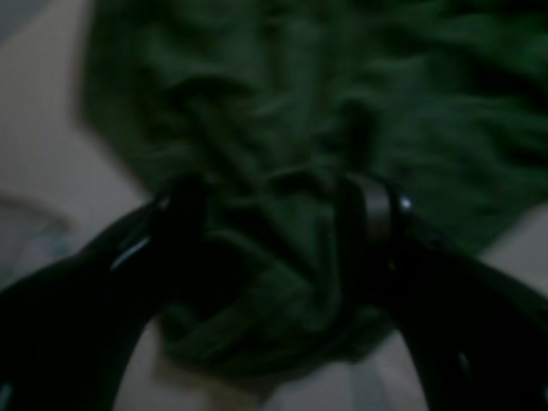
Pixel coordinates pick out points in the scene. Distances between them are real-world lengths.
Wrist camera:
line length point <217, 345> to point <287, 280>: 6.2cm.
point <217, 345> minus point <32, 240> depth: -4.4cm.
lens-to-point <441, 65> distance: 20.1cm.
